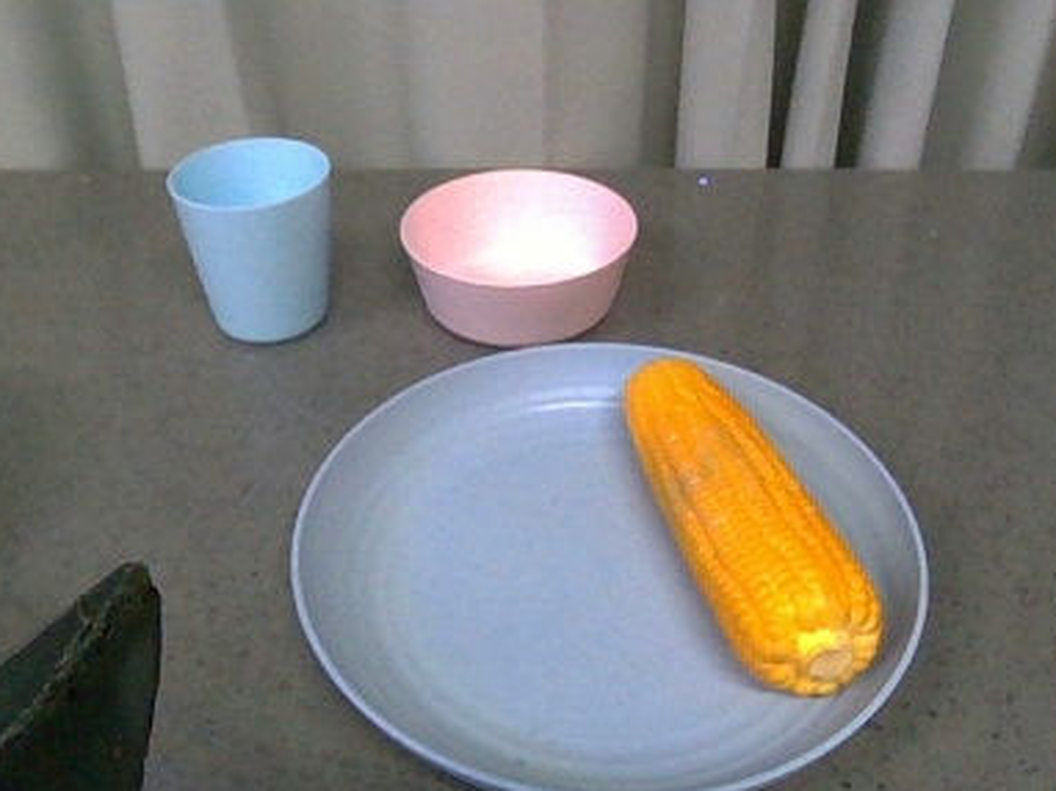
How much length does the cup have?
about 10.2 cm
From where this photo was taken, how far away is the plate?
about 40.0 cm
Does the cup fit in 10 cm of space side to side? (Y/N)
Y
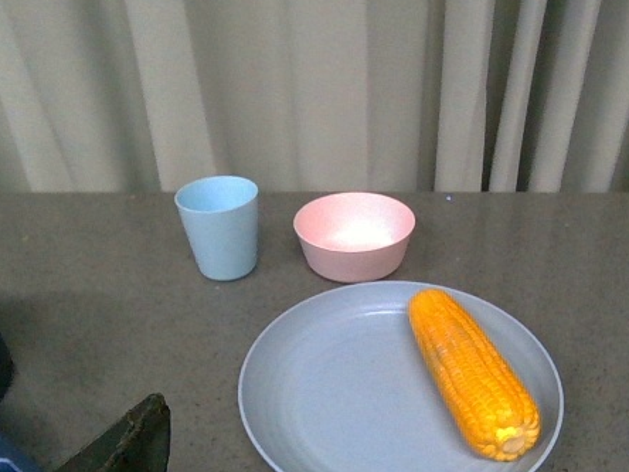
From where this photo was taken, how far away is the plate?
about 40.8 cm
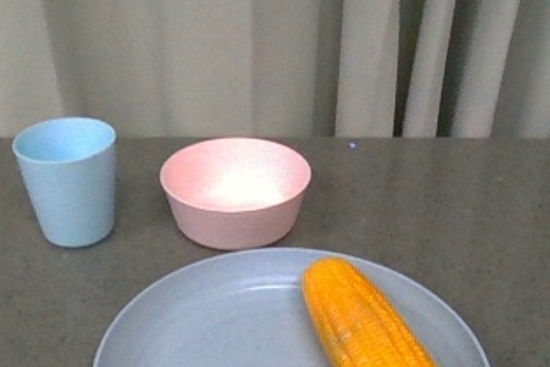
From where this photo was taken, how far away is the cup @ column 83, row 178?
about 50.9 cm
